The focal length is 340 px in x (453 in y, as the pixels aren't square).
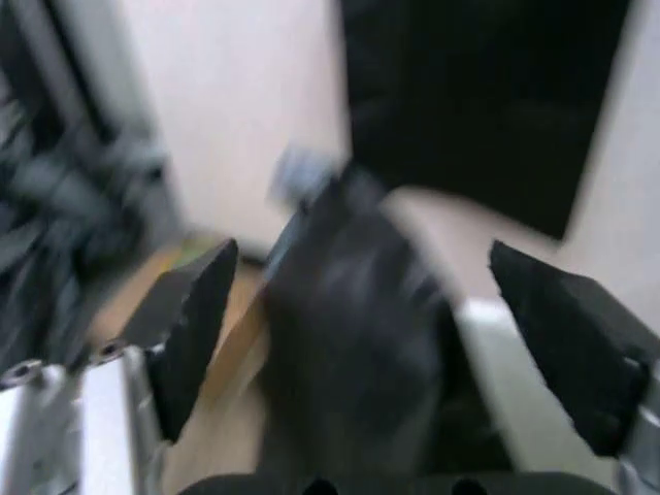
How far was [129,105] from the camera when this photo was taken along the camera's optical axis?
98.7cm

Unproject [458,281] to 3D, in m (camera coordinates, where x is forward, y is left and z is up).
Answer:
(0.552, -0.218, -0.038)

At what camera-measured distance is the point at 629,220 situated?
0.41m

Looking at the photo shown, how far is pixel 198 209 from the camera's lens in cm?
77.1

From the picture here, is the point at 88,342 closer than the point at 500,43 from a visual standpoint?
No

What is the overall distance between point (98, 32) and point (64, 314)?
59.9 centimetres

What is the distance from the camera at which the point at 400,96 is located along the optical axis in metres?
0.42

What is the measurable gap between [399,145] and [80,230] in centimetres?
73.8

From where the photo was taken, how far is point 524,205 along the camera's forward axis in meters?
0.41

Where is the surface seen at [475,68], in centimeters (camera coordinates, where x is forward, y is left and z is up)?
(37.3, -16.8, 15.4)

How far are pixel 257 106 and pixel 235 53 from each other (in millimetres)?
71

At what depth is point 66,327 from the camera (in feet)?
2.15

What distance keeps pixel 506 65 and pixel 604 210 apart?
0.20 meters

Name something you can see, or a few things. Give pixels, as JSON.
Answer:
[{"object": "dark bag", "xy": [351, 341]}]

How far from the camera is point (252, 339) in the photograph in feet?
2.12

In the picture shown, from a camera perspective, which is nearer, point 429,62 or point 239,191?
point 429,62

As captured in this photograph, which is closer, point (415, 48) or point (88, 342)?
point (415, 48)

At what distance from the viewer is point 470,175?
1.441 feet
